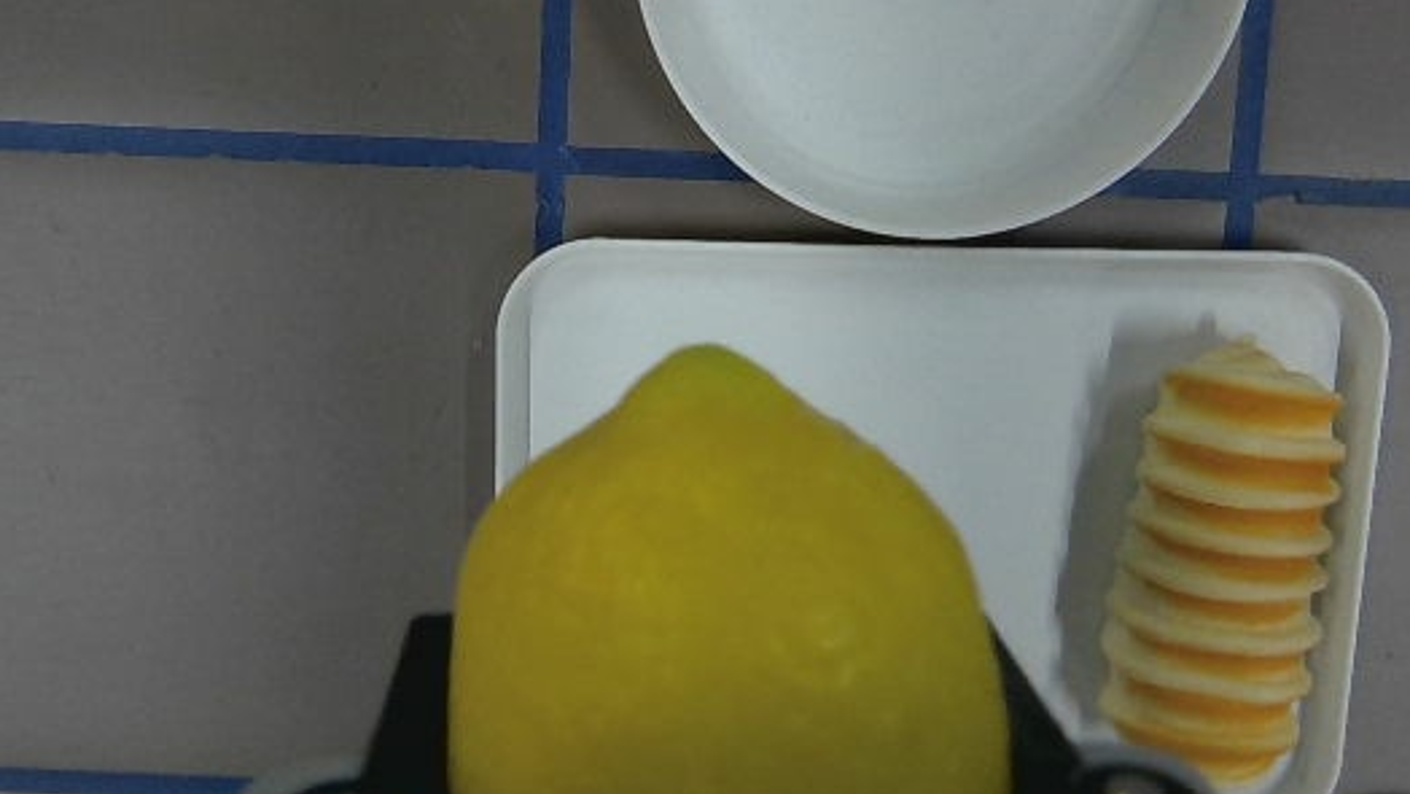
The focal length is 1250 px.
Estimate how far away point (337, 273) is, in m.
0.437
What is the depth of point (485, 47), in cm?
42.6
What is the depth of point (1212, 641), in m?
0.402
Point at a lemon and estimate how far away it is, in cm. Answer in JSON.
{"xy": [725, 666], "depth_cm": 11.6}
